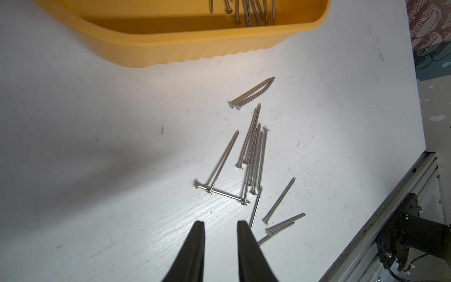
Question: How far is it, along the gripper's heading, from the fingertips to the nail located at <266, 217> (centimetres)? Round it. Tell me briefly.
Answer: 8 cm forward.

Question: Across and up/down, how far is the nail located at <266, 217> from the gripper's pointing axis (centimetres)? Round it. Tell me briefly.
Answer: Move 6 cm right and 9 cm down.

